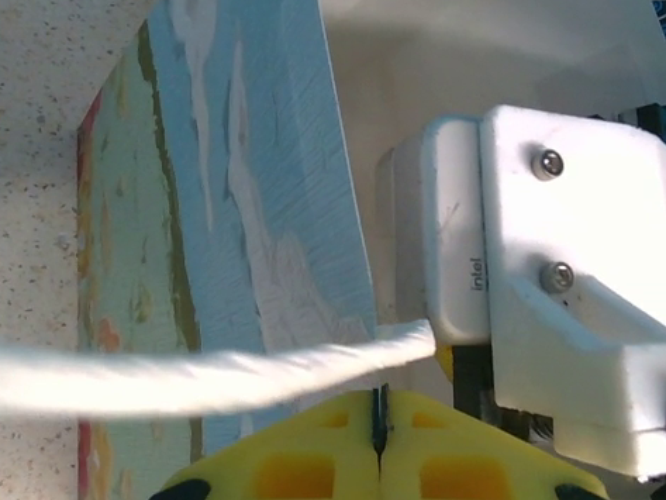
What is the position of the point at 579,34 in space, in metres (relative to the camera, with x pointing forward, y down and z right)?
(0.198, -0.082, 0.094)

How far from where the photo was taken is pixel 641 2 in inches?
7.14

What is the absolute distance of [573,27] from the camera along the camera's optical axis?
0.650 feet

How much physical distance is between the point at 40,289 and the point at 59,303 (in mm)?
12

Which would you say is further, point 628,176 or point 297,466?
point 628,176

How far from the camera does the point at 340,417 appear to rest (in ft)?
0.266

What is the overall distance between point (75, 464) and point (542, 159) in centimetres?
28.6

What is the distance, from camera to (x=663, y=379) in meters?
0.067

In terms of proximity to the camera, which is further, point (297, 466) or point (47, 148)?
point (47, 148)

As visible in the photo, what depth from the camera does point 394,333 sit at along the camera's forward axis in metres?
0.089

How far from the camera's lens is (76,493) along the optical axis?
0.287 m

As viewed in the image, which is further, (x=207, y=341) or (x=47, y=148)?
(x=47, y=148)

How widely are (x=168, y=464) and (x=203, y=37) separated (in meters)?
0.124

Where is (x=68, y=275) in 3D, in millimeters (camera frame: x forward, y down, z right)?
(305, 13, -142)

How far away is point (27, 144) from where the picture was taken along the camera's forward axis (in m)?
0.307

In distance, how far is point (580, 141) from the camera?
0.098m

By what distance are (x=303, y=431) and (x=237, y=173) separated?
6.3 centimetres
